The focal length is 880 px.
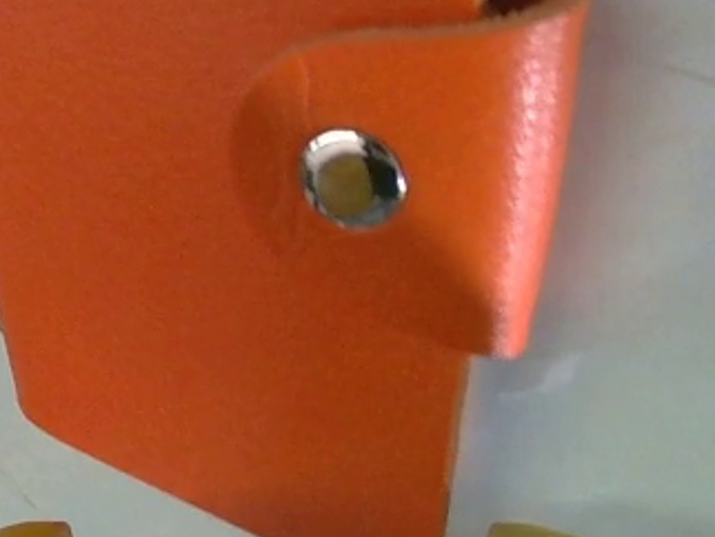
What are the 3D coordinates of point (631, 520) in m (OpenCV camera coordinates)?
(0.031, 0.029, 0.104)

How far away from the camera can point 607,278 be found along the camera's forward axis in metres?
0.091

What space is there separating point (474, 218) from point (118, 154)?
0.130 feet

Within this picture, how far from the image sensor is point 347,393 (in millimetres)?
92

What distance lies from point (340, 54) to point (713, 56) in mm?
32

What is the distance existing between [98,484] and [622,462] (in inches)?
3.81

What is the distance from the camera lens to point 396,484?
0.096 meters

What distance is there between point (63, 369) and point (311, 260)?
0.163 feet

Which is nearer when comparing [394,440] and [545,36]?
[545,36]

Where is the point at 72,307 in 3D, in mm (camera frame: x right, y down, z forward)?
(-36, 5, 107)

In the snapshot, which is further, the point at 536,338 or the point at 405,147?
the point at 536,338

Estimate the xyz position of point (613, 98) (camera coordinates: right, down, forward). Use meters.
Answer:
(0.023, -0.016, 0.082)

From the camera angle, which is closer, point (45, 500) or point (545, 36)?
point (545, 36)

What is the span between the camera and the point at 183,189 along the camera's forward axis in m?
0.089

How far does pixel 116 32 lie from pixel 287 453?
51 millimetres

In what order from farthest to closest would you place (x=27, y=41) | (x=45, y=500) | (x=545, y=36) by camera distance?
(x=45, y=500) → (x=27, y=41) → (x=545, y=36)

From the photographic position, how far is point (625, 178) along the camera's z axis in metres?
0.085

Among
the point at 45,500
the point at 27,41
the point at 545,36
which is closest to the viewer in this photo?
the point at 545,36

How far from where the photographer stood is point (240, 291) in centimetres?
9.2

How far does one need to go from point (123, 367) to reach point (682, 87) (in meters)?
0.071

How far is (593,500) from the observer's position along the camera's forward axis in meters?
0.105

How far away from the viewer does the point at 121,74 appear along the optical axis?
8.5cm

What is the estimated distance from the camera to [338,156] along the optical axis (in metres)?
0.076
